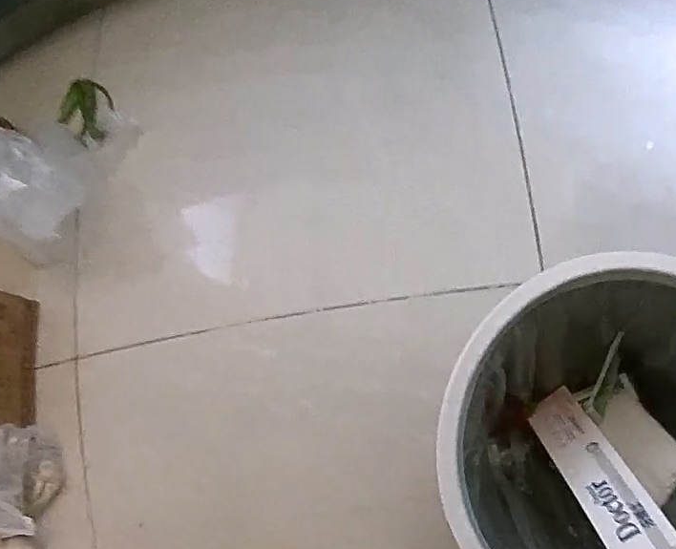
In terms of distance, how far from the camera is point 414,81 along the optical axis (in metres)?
0.65

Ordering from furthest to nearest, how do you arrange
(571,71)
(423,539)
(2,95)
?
(2,95)
(571,71)
(423,539)

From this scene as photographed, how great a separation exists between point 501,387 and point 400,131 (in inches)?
13.85

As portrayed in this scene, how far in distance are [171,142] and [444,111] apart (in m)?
0.34

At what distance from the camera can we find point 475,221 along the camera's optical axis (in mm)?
594

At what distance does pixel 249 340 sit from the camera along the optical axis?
0.62 meters

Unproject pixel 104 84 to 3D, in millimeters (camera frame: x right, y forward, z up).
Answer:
(-345, 782, 296)

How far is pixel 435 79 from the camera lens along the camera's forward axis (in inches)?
25.50

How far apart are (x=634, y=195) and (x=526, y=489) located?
334 mm

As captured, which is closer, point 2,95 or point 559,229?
point 559,229

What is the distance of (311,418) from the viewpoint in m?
0.59

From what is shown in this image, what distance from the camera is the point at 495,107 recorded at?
0.62 m

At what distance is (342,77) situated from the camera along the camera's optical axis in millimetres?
678

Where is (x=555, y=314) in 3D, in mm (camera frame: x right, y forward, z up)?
(142, 363, -23)

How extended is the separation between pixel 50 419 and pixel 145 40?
54.2cm

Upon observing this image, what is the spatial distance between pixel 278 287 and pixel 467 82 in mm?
316

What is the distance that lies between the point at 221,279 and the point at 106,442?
0.24 m

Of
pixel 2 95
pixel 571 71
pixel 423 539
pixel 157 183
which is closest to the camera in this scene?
pixel 423 539

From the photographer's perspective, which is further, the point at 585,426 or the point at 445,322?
the point at 445,322

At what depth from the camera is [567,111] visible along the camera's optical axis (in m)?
0.60

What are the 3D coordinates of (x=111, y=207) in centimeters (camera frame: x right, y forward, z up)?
(-29.6, 72.0, 10.0)

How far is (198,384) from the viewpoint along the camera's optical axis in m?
0.63
